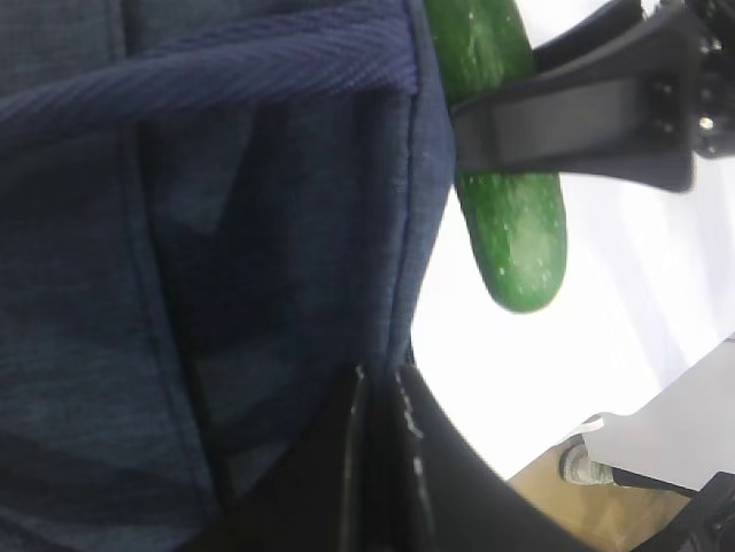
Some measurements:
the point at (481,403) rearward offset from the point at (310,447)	23.5 centimetres
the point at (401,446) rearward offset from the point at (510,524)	2.4 centimetres
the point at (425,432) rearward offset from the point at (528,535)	2.8 centimetres
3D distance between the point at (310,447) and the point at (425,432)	1.9 centimetres
